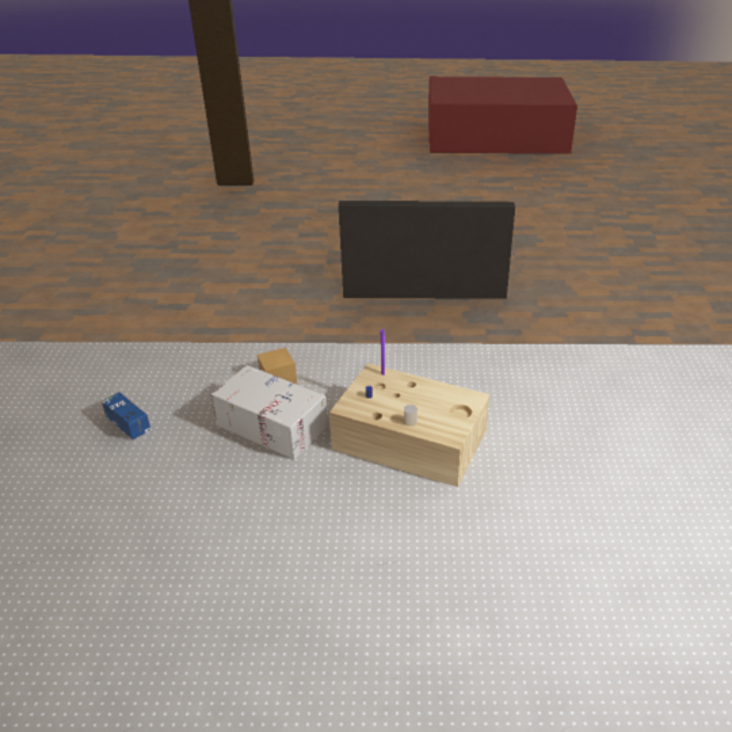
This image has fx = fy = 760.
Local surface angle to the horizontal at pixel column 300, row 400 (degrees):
0
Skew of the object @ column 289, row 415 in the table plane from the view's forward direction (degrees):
56
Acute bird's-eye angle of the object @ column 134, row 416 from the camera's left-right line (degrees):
46
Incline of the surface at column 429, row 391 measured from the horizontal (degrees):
0
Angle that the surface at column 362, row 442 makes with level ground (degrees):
90
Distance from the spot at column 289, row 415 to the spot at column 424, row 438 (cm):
15
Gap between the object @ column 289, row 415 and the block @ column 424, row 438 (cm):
2
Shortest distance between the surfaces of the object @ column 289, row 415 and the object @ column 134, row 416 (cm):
7
